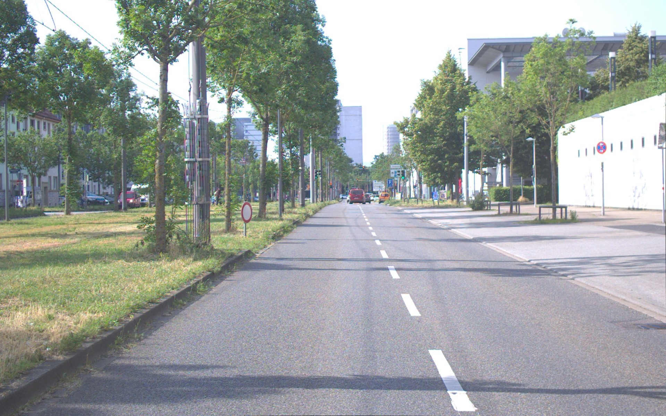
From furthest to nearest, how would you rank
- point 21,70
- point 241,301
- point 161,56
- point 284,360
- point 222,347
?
point 21,70, point 161,56, point 241,301, point 222,347, point 284,360

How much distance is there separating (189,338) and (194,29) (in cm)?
1177

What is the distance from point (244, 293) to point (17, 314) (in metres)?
4.80

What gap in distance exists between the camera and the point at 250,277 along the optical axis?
19214mm

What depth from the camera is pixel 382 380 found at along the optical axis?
9.19 m

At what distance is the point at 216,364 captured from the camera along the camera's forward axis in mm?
9985

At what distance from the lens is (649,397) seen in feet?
28.4

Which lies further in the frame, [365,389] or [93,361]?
[93,361]

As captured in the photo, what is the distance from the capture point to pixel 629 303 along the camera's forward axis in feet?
51.7

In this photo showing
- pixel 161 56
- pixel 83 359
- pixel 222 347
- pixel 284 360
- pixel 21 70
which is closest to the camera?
pixel 83 359

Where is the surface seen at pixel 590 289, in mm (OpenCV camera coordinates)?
(3891, 1273, 17771)

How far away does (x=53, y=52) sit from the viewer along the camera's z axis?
5960 centimetres

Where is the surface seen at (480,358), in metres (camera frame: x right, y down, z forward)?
(1.31, 1.35, 10.44)

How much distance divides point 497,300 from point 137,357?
6693 mm

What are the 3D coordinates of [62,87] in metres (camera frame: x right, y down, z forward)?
(-13.29, -5.70, 58.83)

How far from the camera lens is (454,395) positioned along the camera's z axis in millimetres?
8634

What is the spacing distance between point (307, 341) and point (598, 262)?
1264 centimetres

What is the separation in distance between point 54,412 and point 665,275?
13.6 meters

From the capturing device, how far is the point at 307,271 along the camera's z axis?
805 inches

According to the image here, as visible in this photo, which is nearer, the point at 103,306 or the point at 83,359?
the point at 83,359

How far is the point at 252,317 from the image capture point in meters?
13.6

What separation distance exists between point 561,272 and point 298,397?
1309cm

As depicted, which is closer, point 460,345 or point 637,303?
point 460,345
